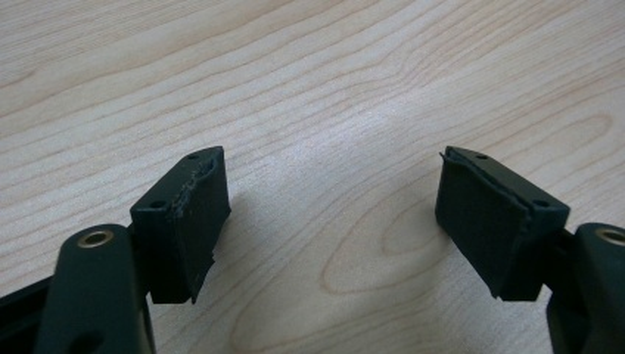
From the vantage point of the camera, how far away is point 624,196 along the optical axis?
0.106 meters

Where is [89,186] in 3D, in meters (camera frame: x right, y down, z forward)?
(-0.073, 0.003, 0.105)

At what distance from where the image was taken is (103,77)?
0.410 feet

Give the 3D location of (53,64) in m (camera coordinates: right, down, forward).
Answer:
(-0.104, -0.045, 0.128)

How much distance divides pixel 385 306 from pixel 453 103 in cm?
7.9

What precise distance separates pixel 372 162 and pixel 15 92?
137mm

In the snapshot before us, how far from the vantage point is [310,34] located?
0.450 feet

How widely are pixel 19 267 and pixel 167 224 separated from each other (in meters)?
0.068

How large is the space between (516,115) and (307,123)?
0.079 meters

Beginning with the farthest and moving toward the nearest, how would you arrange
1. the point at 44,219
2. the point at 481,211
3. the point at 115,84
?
the point at 115,84
the point at 44,219
the point at 481,211

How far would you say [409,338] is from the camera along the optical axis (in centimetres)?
8.7

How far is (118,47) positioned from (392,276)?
13.9cm

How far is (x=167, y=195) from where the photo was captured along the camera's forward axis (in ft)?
0.218

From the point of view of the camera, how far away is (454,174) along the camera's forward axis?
0.086 metres

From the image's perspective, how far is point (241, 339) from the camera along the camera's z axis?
0.283 feet

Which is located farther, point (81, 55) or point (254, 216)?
point (81, 55)

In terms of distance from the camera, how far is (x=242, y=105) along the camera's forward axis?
0.120 meters

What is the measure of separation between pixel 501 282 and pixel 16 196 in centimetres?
14.3

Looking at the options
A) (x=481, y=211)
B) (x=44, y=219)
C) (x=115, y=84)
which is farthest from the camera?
(x=115, y=84)

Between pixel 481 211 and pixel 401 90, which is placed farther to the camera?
pixel 401 90

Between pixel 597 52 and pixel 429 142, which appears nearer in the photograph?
pixel 429 142

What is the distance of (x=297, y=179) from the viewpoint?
0.351 ft

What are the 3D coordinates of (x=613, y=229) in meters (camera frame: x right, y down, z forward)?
(0.062, 0.011, 0.065)
